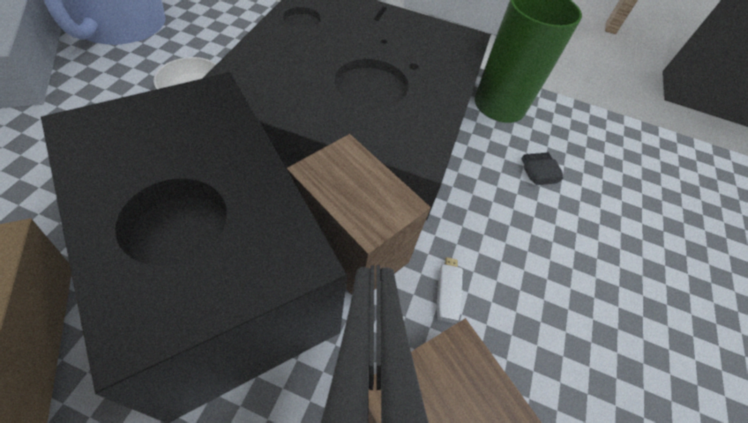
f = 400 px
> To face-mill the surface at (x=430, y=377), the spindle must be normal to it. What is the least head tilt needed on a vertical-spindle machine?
roughly 0 deg
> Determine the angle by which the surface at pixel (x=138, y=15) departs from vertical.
roughly 4 deg
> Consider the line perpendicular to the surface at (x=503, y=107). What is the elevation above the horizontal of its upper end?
roughly 2 deg
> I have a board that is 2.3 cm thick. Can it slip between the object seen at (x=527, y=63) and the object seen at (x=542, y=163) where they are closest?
yes
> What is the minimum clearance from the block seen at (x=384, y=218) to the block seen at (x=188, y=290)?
roughly 0.4 cm
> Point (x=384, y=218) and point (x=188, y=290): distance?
roughly 9.3 cm
